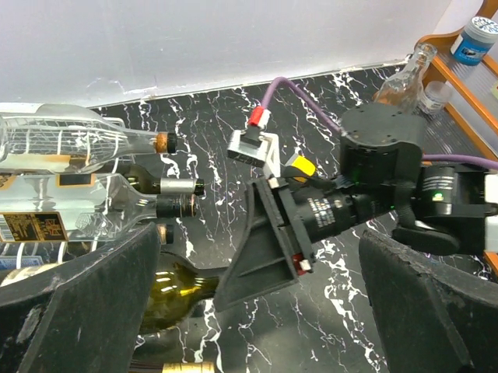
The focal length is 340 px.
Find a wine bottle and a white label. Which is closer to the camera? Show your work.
Wine bottle: at (15, 209), depth ≈ 35.4 cm
White label: at (19, 108), depth ≈ 40.7 cm
Compare the depths: 35.4 < 40.7
Closer: wine bottle
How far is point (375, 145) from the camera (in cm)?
26.6
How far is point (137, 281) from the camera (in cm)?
12.3
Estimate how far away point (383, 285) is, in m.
0.120
